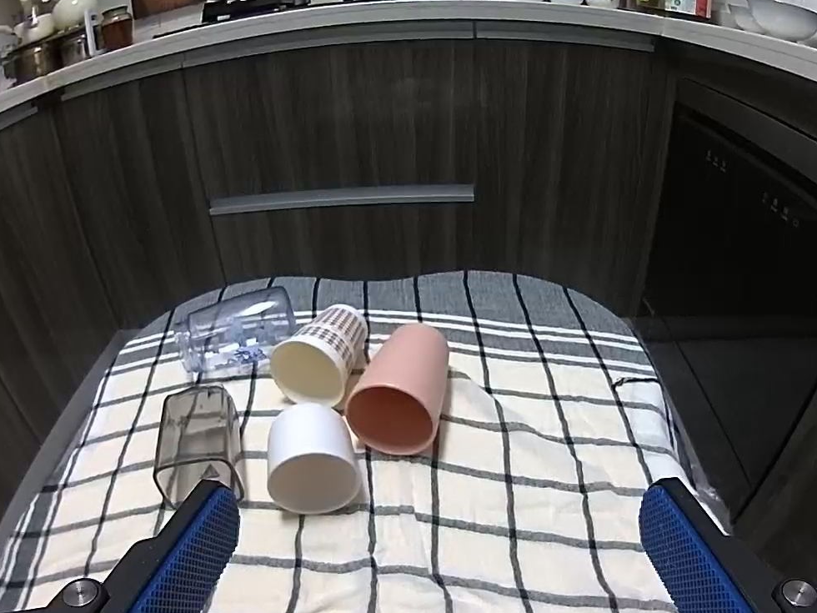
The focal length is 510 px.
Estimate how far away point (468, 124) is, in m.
0.953
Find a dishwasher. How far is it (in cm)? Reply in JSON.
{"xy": [764, 233], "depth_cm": 62.5}
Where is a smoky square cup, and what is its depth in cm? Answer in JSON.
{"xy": [198, 437], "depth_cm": 38.5}
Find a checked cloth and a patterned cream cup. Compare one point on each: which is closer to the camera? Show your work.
Checked cloth: pixel (473, 601), depth ≈ 30.7 cm
Patterned cream cup: pixel (318, 353), depth ≈ 42.7 cm
Depths: 30.7 < 42.7
Closer: checked cloth
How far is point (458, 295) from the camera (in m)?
0.603
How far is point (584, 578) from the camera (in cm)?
31.7
